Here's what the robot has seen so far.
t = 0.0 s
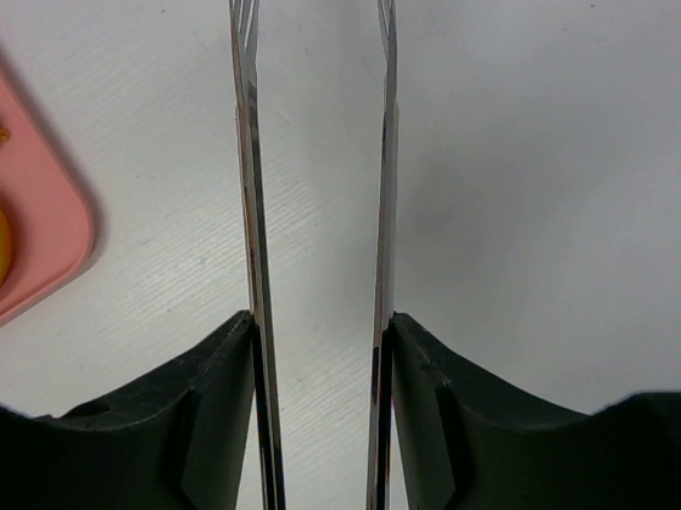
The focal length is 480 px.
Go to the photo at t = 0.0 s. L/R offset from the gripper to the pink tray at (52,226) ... left 16.2 centimetres
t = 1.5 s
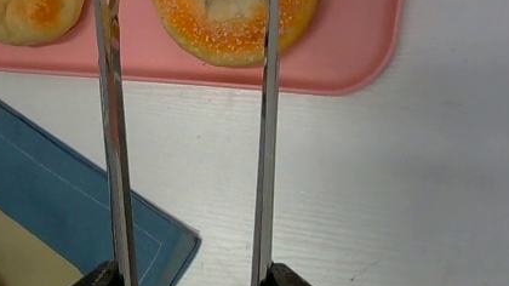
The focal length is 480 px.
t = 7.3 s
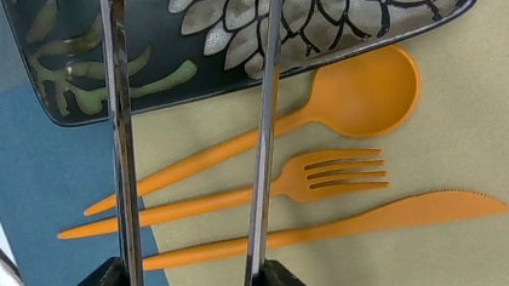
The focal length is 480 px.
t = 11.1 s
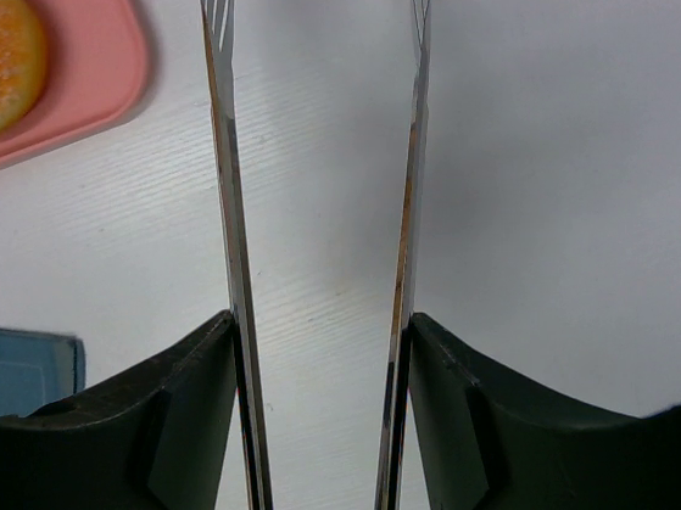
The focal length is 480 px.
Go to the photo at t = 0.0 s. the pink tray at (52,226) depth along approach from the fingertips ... 11.7 centimetres
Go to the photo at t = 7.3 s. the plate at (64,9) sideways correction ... left 6.0 centimetres
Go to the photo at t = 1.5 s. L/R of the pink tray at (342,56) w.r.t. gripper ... right
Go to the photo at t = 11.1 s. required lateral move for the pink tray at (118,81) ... left
